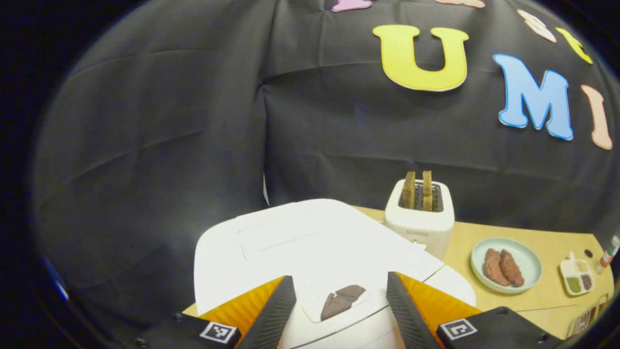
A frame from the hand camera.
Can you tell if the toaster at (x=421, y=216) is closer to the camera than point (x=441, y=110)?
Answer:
Yes
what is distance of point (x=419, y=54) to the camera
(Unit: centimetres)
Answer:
55.0 cm
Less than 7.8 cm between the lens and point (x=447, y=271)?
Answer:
No
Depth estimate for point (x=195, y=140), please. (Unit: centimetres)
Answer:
73.9 cm
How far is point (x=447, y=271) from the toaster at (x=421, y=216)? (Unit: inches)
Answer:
7.6 in
